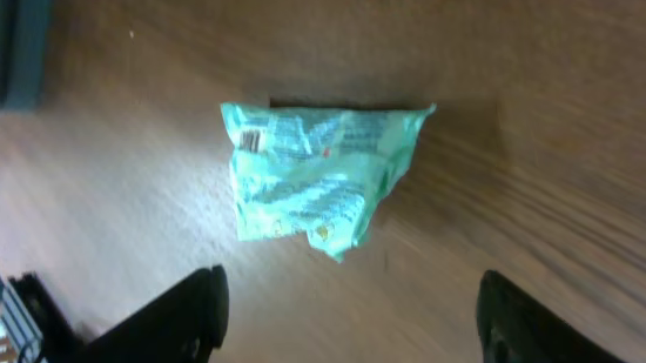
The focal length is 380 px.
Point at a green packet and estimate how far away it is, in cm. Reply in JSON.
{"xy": [320, 162], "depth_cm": 17.3}
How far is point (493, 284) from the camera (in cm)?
8.5
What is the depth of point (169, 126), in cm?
28.6
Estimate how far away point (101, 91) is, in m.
0.333
